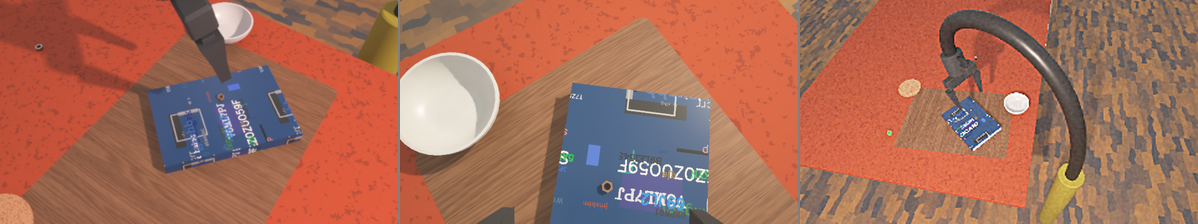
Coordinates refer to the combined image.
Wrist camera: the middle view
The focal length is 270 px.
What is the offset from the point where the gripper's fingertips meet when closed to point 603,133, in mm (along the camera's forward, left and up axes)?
(116, -3, 40)

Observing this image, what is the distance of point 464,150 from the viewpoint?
0.941 feet

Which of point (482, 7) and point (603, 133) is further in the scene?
point (482, 7)

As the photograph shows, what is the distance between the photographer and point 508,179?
280mm

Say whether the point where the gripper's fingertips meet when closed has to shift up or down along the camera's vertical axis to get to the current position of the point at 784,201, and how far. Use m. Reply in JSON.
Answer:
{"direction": "down", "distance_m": 0.029}

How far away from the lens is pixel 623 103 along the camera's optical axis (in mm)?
279

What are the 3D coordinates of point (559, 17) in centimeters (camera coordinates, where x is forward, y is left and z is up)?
(32.7, 4.7, 11.3)

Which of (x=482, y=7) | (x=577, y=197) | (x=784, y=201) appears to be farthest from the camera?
(x=482, y=7)

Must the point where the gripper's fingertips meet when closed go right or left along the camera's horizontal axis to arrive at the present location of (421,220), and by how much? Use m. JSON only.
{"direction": "left", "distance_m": 0.176}

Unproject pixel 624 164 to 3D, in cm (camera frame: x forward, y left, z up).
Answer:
(26.4, -2.5, -5.1)

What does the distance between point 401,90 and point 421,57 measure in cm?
5.8

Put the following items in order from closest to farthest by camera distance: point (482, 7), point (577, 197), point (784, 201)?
point (577, 197) < point (784, 201) < point (482, 7)

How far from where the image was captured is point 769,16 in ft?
1.083

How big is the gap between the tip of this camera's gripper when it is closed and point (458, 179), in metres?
0.191

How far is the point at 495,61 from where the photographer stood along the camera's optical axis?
0.312m

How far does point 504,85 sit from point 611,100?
122 millimetres

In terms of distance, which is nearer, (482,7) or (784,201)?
(784,201)

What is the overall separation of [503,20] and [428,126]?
0.145 m

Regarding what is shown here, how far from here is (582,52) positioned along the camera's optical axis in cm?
31.6

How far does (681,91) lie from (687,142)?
64mm

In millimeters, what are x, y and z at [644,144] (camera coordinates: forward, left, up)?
(269, -44, -31)

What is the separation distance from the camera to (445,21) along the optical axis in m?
1.097

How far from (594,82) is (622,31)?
7.1 centimetres

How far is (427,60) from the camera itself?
10.88 inches

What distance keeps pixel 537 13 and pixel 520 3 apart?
2.6 centimetres

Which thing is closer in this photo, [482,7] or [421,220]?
[421,220]

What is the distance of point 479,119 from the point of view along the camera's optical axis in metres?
0.291
